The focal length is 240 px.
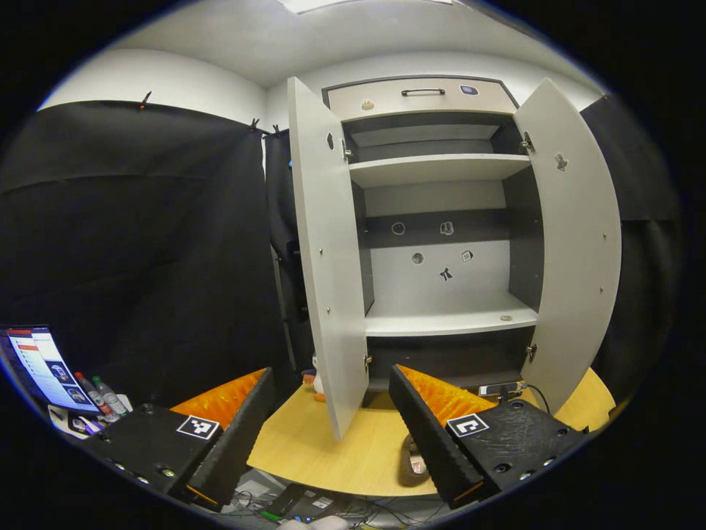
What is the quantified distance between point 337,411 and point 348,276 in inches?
11.75

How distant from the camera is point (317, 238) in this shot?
0.327m

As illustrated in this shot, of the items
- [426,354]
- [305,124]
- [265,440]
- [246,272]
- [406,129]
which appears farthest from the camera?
[246,272]

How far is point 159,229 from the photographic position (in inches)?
25.22

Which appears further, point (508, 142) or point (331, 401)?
point (508, 142)

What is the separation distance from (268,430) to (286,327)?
0.831 m

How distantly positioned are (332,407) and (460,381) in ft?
1.318

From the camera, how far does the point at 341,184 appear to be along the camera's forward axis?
0.456 m

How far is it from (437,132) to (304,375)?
1036 millimetres

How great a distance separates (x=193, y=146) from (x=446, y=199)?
105.4 centimetres

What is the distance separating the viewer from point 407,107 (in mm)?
462

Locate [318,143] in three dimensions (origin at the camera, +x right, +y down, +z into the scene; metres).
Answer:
(-0.056, -0.237, 0.349)

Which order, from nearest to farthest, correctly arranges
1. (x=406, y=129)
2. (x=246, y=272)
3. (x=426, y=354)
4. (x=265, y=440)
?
(x=265, y=440) < (x=406, y=129) < (x=426, y=354) < (x=246, y=272)

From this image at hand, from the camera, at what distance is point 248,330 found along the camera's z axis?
1033 mm

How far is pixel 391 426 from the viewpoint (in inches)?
20.42

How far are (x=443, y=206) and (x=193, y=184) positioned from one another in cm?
97.9

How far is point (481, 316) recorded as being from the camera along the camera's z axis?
57.2 centimetres

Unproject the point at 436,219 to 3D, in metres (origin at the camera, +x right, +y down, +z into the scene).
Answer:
(0.286, -0.174, 0.754)

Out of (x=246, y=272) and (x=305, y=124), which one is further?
(x=246, y=272)

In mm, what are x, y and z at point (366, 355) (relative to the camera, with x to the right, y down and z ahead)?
(38, 265, 563)

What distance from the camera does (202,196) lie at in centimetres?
81.0

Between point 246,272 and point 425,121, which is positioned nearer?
point 425,121

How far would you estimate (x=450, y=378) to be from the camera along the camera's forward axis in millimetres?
561
